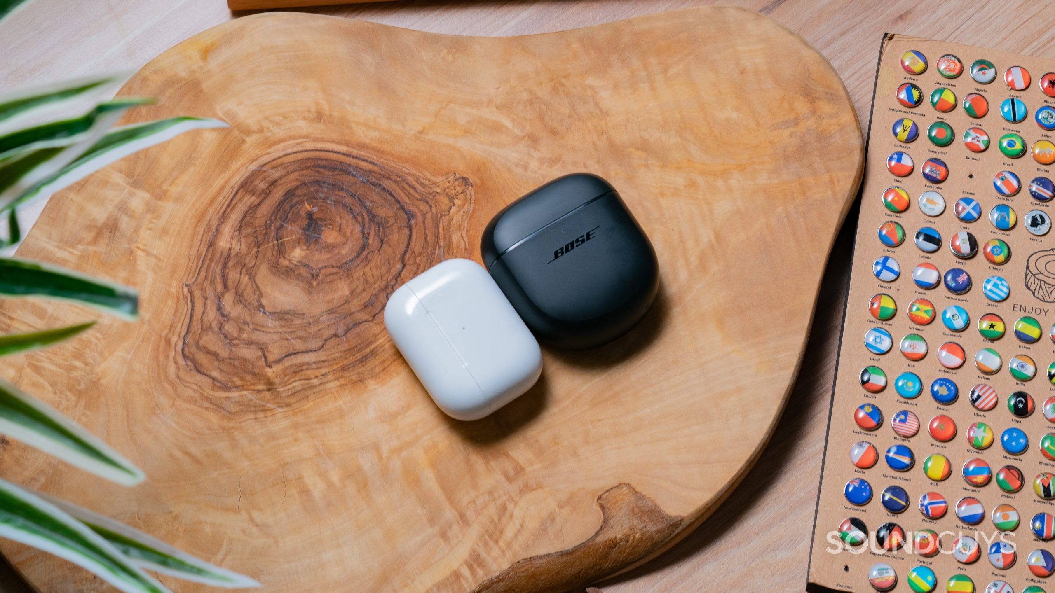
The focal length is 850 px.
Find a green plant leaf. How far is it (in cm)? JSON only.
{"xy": [155, 552], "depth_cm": 23.3}
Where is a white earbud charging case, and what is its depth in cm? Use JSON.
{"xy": [463, 340], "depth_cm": 32.4}
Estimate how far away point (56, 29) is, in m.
0.410
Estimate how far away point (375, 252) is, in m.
0.352
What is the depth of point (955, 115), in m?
0.378
